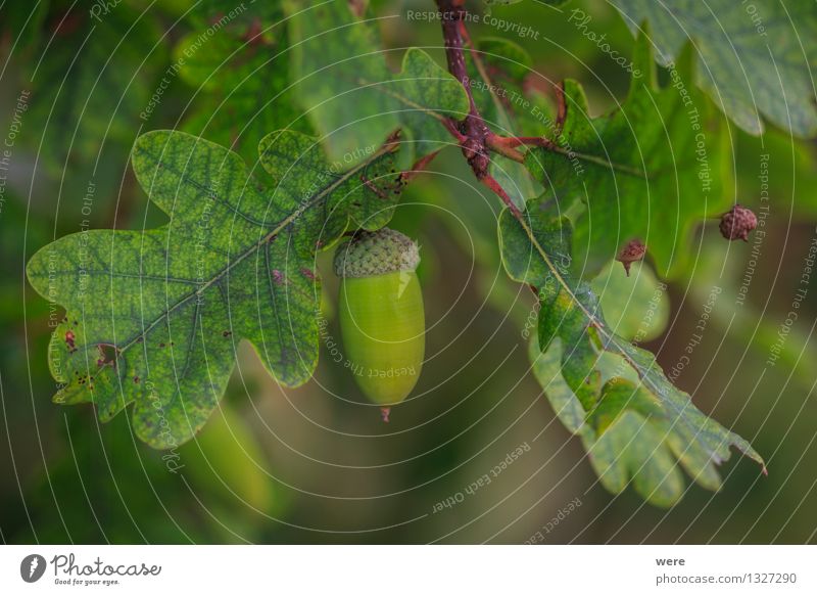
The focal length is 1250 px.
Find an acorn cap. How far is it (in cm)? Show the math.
Location: (376, 254)
Edge pixels: (335, 260), (419, 248)
Span in the image = √((419 - 335)² + (260 - 248)²) = 85 px
True span ≈ 1.5 cm
Distance from the camera = focal length · true span / span in the image = 1250 · 1.5 / 85 = 22.1 cm
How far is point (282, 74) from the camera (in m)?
0.229
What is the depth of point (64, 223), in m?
0.276
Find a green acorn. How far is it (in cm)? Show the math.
Location: (382, 314)
Edge pixels: (374, 232), (386, 420)
Span in the image = √((386 - 374)² + (420 - 232)²) = 188 px
True span ≈ 3.3 cm
Distance from the camera = focal length · true span / span in the image = 1250 · 3.3 / 188 = 21.9 cm
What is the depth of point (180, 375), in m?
0.219
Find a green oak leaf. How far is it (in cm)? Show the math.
Location: (202, 278)
Edge pixels: (55, 398), (392, 143)
Span in the image = √((392 - 55)² + (398 - 143)²) = 423 px
True span ≈ 7.4 cm
Distance from the camera = focal length · true span / span in the image = 1250 · 7.4 / 423 = 21.9 cm
